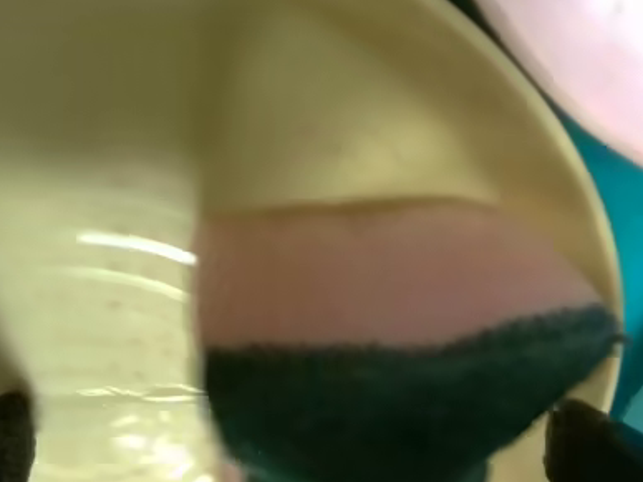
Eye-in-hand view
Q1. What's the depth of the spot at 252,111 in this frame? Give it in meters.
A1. 0.074 m.

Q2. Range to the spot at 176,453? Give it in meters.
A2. 0.108 m.

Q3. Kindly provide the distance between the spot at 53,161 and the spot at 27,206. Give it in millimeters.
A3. 8 mm.

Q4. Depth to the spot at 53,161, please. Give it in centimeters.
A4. 7.2 cm.

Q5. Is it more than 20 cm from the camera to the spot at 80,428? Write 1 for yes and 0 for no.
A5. 0

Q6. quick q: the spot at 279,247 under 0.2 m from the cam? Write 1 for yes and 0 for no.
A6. 1

